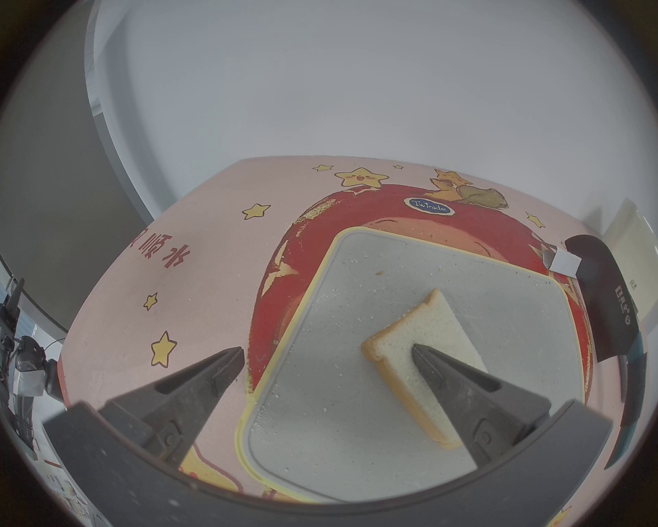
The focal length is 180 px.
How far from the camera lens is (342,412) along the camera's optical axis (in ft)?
0.252

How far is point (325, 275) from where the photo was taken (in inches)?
5.45

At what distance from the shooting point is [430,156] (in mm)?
292

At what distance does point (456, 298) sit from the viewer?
4.52 inches

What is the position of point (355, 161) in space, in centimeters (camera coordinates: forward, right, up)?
(31.6, 5.5, 19.9)

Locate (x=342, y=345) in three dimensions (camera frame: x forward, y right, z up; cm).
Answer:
(10.2, 0.9, -5.0)

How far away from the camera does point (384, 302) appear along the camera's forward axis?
0.119 m

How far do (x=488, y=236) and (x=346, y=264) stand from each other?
173 millimetres

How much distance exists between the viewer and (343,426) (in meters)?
0.072

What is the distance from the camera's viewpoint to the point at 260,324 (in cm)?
11.6

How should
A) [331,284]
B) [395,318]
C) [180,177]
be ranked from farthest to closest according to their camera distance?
[180,177] → [331,284] → [395,318]

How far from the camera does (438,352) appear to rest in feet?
0.252

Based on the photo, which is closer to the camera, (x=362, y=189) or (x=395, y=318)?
(x=395, y=318)

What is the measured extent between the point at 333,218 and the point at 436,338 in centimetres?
14.9

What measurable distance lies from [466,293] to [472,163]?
325mm

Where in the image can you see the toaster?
(640, 246)

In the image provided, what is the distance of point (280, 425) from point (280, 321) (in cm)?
6.4

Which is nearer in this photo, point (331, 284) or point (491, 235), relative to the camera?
point (331, 284)
